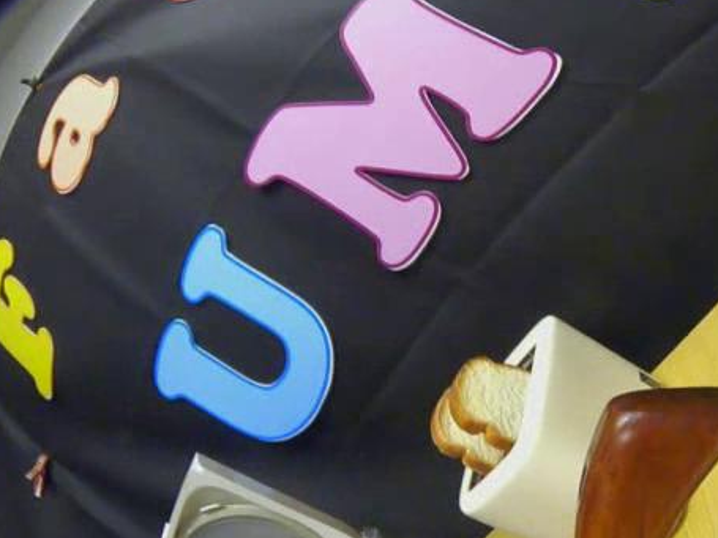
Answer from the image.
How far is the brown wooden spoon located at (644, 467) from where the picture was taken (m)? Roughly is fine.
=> Around 0.08 meters
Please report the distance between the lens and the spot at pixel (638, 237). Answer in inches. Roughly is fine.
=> Around 22 inches
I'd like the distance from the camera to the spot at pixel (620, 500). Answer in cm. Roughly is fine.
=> Around 8 centimeters
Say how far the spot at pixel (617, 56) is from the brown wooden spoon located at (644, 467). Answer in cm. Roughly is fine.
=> Around 60 centimeters
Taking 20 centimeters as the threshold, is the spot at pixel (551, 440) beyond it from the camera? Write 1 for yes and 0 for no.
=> 1
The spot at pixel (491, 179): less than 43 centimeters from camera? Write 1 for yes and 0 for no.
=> 0
